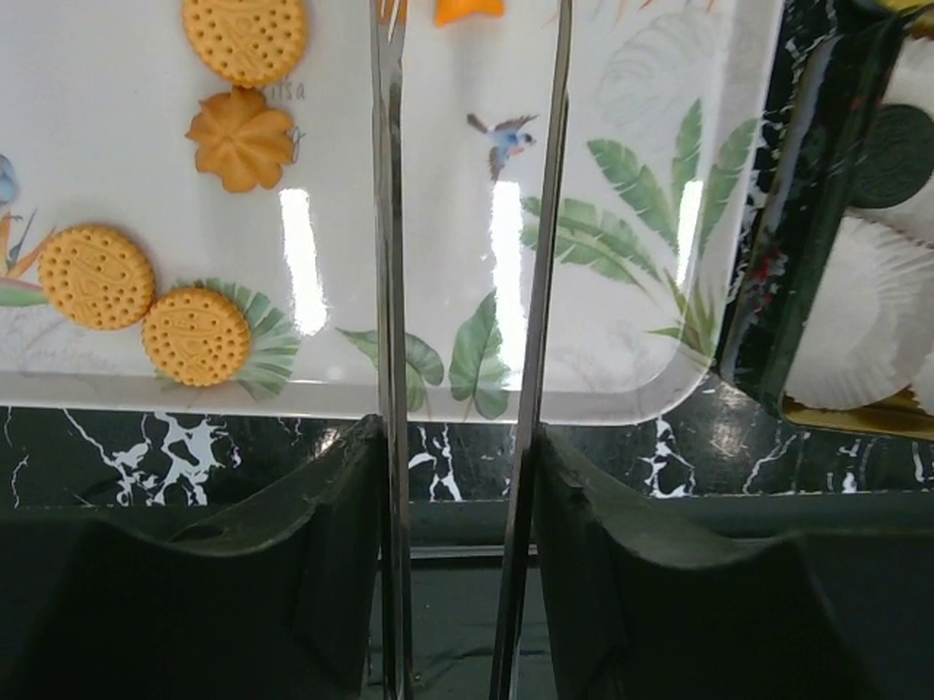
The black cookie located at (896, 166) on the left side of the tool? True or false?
False.
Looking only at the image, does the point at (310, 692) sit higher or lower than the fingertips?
Lower.
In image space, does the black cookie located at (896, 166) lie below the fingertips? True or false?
False.
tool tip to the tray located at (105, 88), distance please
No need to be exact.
9 inches.
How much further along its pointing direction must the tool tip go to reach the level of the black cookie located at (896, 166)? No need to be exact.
About 6 inches.
